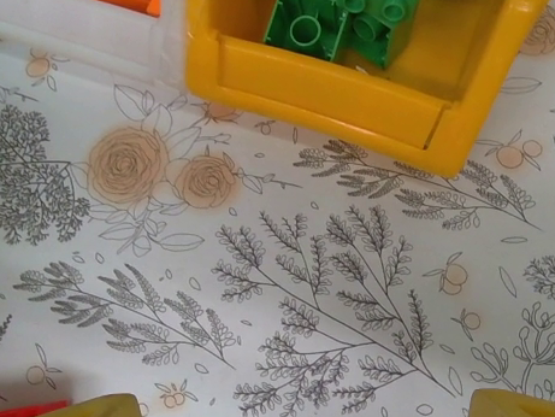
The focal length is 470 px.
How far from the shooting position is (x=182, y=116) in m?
0.24

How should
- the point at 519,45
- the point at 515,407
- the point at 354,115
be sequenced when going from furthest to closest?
the point at 354,115 → the point at 519,45 → the point at 515,407

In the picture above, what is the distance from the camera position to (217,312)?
0.21 m

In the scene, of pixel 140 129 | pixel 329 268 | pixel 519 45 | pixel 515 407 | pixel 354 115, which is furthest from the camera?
pixel 140 129

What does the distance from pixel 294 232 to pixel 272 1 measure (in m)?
0.11

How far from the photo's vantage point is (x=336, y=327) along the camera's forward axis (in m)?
0.20

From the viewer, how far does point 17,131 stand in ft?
0.81

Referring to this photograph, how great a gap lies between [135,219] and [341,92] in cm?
11.2

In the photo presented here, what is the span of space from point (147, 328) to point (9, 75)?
157 millimetres

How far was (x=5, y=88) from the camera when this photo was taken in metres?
0.26

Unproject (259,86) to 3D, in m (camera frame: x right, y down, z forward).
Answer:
(-0.007, -0.049, 0.192)

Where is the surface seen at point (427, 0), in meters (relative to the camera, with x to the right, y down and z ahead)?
(0.075, -0.103, 0.234)

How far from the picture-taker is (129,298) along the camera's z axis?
214mm

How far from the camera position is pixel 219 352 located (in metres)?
0.20

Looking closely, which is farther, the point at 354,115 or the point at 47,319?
the point at 47,319

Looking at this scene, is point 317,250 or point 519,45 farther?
point 317,250

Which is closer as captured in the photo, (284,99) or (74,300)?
(284,99)

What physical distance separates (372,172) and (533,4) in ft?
0.30

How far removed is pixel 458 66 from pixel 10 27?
205 mm

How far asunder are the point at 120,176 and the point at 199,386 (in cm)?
10.6

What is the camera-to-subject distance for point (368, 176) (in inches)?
8.48

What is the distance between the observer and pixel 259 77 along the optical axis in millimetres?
191

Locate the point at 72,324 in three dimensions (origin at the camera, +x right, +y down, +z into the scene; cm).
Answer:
(-9.3, 5.3, 21.4)
